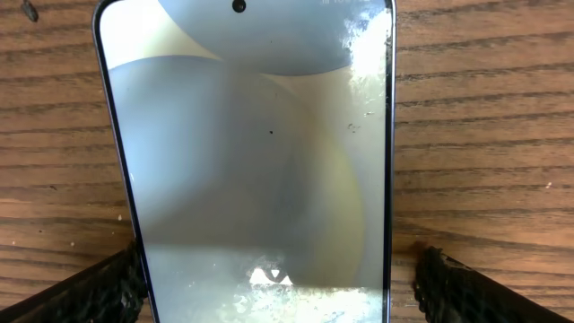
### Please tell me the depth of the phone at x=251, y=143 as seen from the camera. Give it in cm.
about 8.5 cm

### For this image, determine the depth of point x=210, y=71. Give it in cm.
about 8.0 cm

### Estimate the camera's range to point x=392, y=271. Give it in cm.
about 9.8 cm

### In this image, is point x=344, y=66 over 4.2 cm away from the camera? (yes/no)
yes

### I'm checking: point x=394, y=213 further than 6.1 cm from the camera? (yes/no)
yes

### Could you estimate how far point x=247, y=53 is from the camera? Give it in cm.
about 7.9 cm

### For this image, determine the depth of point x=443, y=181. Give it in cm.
about 9.0 cm

